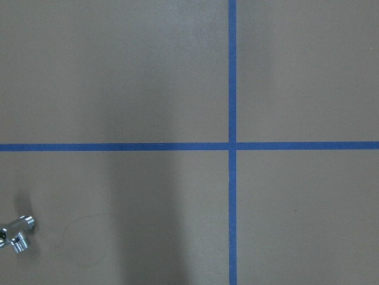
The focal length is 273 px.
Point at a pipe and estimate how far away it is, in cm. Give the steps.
Position in the image: (14, 234)
Edge pixels: (18, 218), (18, 253)
Span in the image = 253 - 218 = 35 px
Actual span ≈ 4.3 cm
Depth = focal length · actual span / span in the image = 273 · 4.3 / 35 = 33.5 cm
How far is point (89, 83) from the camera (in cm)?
36.3
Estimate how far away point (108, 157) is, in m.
0.365
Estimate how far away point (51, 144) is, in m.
0.367
